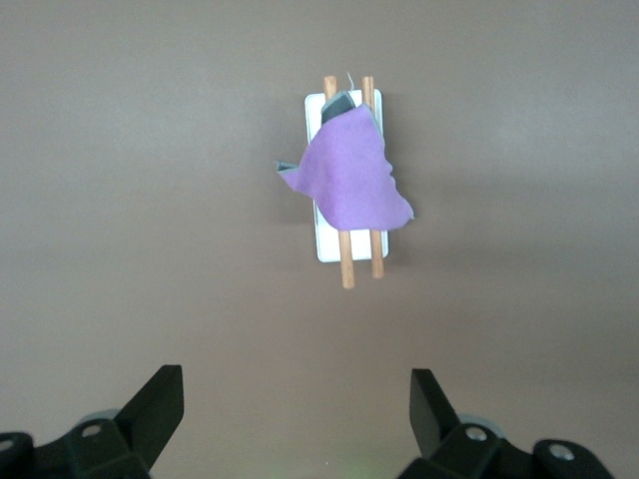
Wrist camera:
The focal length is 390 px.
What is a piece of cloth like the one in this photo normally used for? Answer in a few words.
Wiping or drying things
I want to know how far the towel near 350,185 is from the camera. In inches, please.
Its depth is about 17.3in.
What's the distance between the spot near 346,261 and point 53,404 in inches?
roughly 23.1in
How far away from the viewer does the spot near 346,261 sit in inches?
18.3in.
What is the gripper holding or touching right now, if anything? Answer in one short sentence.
The gripper is open and isn't holding anything.
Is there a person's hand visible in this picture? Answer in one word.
No
